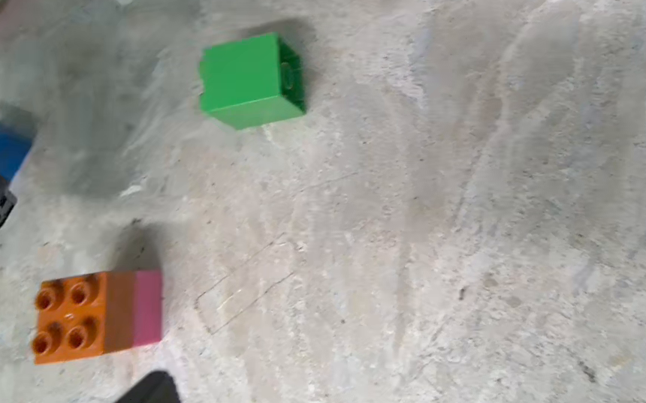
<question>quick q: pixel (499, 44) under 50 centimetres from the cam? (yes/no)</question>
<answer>Yes</answer>
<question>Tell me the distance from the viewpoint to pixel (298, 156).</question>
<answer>26.9 centimetres</answer>
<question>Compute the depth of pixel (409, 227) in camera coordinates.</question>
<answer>24.6 centimetres</answer>
